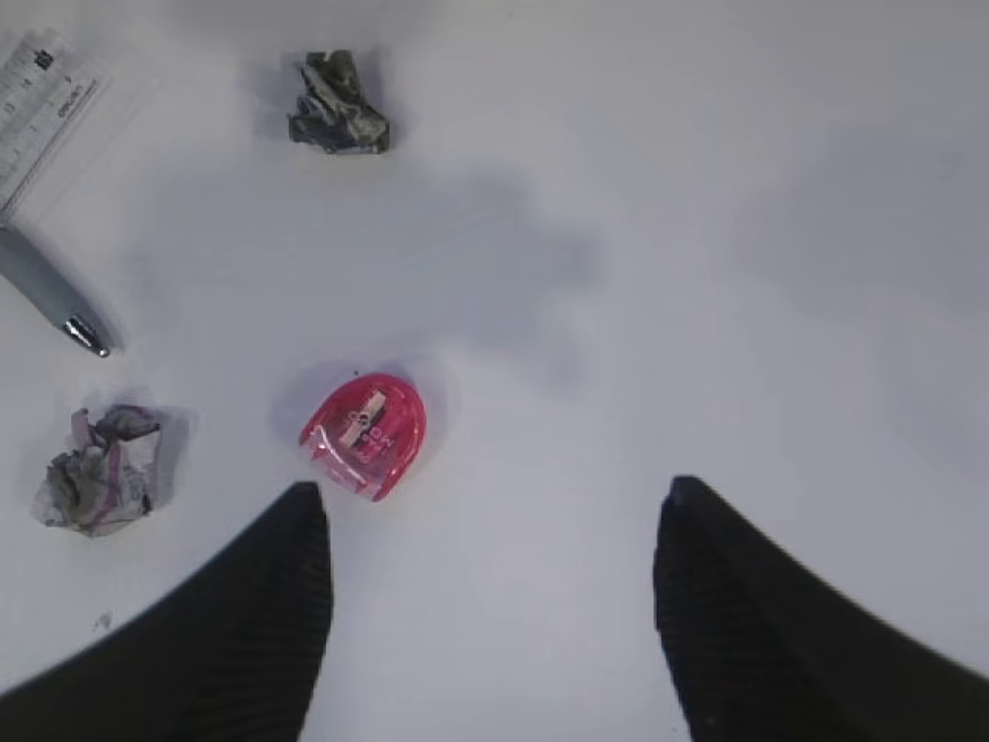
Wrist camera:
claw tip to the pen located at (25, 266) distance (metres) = 0.218
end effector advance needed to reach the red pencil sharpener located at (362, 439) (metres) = 0.123
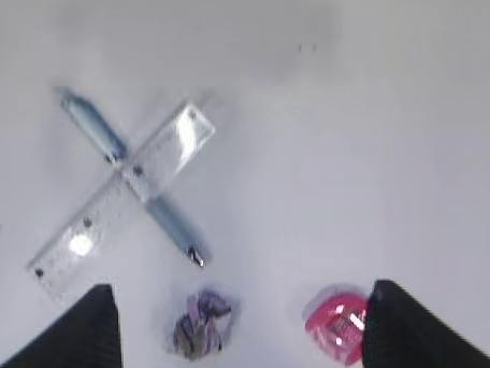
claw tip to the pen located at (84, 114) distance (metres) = 0.242
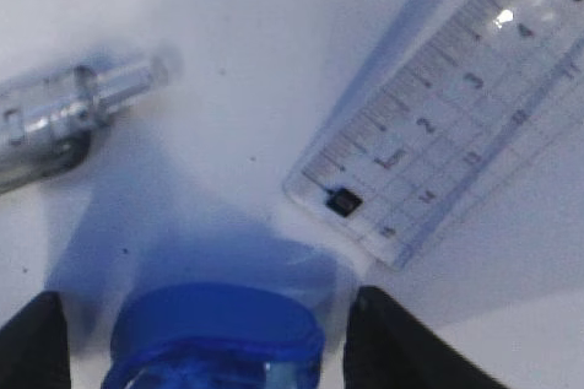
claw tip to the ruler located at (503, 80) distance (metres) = 0.068
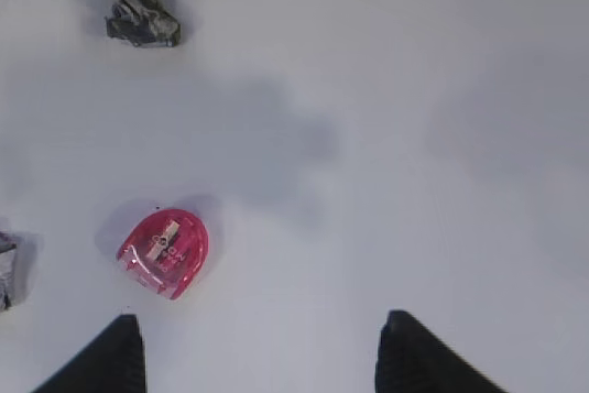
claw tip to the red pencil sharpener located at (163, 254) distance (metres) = 0.142
